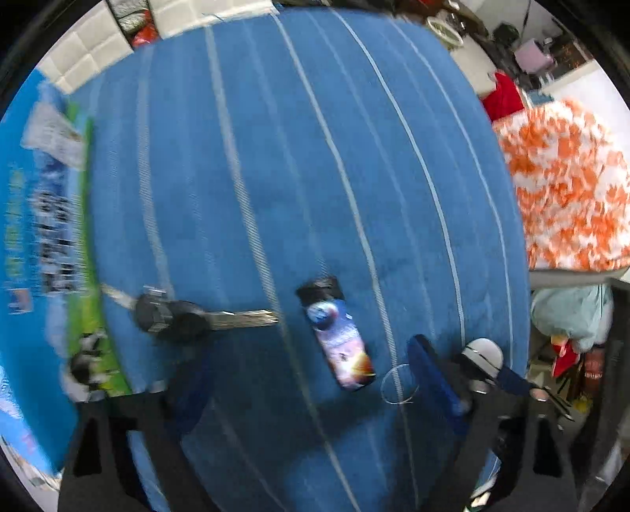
From where the picture was taken, point (251, 229) is about 14 cm away.
From where the picture was taken, point (141, 204) is about 13 cm away.
From where the picture was taken, point (424, 235) is about 16 cm away.
From where the picture was taken, point (398, 425) is about 16 cm away.
From where the picture was taken, point (380, 67) is about 15 cm away.
From where the picture was taken, point (210, 163) is about 14 cm away.
From where the picture was taken, point (331, 425) is about 15 cm away.
